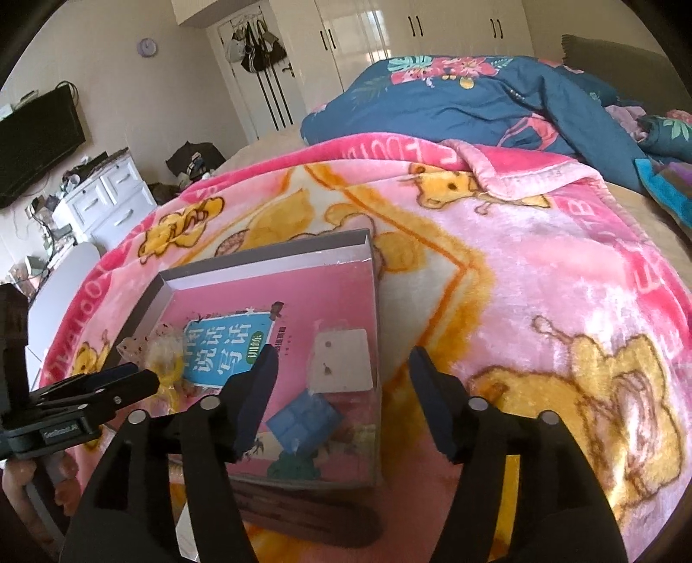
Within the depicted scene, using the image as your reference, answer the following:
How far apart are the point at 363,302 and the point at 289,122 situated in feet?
10.62

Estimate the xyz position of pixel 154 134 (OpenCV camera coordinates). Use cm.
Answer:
(-154.6, -122.4, 149.4)

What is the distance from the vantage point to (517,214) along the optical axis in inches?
10.49

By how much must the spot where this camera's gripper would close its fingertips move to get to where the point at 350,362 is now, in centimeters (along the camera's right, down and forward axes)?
(0.3, 1.7, 4.9)

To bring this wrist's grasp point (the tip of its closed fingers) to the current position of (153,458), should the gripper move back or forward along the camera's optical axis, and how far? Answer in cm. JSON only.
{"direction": "back", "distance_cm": 7.9}

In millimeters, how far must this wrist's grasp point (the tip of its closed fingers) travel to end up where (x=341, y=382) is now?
45

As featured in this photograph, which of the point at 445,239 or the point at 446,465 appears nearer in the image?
the point at 446,465

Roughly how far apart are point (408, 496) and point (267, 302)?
0.729 ft

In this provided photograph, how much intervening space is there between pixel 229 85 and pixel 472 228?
3526 millimetres

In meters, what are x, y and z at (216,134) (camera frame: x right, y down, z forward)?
(-1.384, -1.641, 2.314)

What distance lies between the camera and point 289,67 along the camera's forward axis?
2180 mm

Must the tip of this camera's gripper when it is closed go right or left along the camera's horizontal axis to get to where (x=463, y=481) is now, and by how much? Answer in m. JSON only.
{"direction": "right", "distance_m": 0.027}

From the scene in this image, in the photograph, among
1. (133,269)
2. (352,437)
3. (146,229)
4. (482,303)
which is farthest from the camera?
(146,229)

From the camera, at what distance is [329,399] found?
0.517 ft

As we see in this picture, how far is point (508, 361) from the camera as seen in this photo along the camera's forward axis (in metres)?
0.16

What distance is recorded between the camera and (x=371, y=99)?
0.45 m

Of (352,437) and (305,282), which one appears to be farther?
(305,282)

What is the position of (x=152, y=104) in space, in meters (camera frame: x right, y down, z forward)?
(-1.598, -1.506, 1.379)

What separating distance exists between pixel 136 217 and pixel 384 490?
1.65 meters

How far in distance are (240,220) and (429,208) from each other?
1.065ft

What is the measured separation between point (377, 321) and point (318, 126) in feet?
1.99

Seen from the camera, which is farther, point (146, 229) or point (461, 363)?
point (146, 229)

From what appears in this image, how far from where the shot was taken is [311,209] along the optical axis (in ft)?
1.32

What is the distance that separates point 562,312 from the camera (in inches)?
6.75

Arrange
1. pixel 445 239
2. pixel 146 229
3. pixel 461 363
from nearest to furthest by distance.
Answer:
pixel 461 363
pixel 445 239
pixel 146 229

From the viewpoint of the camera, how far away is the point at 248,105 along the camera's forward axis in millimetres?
2569

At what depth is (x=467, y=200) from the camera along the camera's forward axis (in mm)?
311
